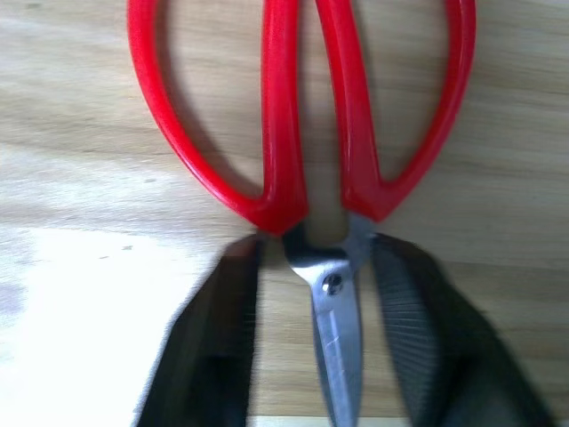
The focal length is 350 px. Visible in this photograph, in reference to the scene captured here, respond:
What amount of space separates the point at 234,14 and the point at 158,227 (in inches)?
2.55

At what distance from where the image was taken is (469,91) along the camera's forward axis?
0.348 ft

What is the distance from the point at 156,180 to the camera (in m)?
0.101

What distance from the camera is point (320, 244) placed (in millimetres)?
107

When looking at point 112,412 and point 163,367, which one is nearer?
point 163,367

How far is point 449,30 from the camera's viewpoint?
104 millimetres

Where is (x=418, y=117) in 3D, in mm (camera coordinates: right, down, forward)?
(41, -30, 106)

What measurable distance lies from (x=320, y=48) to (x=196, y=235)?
6.6 centimetres

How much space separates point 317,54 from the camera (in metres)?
0.102

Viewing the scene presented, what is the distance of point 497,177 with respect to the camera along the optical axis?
0.112 m

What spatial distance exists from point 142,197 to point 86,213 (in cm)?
1.7

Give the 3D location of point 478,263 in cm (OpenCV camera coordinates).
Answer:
(6.6, 1.6, 11.7)

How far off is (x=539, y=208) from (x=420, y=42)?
2.73 inches

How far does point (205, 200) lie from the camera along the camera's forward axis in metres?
0.103

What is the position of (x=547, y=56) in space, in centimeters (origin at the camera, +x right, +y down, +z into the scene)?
(8.4, -5.1, 10.9)

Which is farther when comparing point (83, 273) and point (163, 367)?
point (83, 273)

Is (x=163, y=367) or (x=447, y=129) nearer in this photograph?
(x=163, y=367)

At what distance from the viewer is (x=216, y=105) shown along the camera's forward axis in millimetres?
99

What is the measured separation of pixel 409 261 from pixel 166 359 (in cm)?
5.8

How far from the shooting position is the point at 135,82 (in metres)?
0.096
